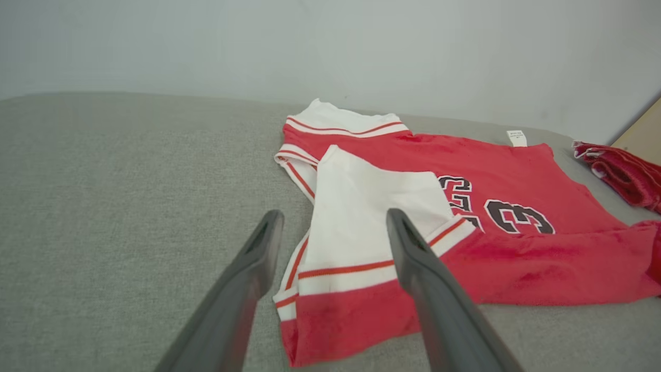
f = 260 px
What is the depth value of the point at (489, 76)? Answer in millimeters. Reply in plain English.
The distance from the camera to the point at (489, 76) is 591 mm.
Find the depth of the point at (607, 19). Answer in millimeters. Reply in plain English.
In this image, the depth of the point at (607, 19) is roughly 539 mm.
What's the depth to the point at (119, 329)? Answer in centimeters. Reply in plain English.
In camera coordinates, the point at (119, 329) has a depth of 13.4 cm.
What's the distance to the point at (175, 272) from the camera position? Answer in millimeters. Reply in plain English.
The point at (175, 272) lies at roughly 158 mm from the camera.
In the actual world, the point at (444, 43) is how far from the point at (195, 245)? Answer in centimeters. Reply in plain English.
Straight-line distance, the point at (444, 43) to the point at (195, 245): 58.5 cm.
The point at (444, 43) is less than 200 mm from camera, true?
no
